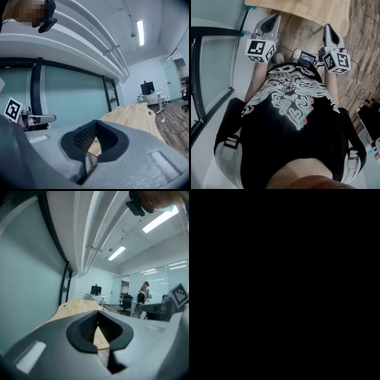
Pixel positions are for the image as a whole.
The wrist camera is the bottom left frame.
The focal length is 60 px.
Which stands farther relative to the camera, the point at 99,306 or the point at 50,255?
the point at 99,306

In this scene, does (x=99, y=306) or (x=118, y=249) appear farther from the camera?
(x=118, y=249)

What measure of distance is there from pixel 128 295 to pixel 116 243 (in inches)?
119.37

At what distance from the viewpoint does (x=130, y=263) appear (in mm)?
3447

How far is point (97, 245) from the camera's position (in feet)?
3.559

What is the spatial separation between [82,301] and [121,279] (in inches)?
158.76

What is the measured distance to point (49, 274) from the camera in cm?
87.1

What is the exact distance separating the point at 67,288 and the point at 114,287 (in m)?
3.309

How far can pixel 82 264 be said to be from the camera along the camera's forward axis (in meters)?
2.383

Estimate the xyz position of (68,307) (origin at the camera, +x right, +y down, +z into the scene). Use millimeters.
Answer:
(-411, 347, 826)

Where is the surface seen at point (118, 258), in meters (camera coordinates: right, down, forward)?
(1.767, -1.967, 3.554)

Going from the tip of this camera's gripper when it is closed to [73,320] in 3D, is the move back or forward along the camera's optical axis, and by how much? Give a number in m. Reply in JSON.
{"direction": "back", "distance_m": 0.039}

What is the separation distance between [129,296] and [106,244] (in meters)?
3.217

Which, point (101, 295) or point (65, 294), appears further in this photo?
point (101, 295)

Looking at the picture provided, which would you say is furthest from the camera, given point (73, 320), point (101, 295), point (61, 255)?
point (101, 295)

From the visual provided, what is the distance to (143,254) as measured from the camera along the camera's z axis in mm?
2365

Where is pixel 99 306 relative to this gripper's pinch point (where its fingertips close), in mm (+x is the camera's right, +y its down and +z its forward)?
(91, 402, 1047)

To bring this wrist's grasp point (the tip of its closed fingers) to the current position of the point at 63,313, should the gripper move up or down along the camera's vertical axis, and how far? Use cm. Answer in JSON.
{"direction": "down", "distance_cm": 28.6}

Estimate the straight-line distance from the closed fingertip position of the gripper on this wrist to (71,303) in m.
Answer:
1.061

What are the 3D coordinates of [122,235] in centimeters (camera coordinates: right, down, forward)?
(121.6, -220.8, 177.5)

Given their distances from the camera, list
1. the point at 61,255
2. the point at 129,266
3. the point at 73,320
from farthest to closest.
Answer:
the point at 129,266 > the point at 61,255 > the point at 73,320

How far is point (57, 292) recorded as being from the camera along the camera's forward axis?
139.1cm

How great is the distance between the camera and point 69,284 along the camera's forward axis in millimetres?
2390

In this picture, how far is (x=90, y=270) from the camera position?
384.5cm

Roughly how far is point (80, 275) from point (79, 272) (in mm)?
236

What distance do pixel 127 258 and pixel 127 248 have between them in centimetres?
111.1

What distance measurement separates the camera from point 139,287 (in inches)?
104.12
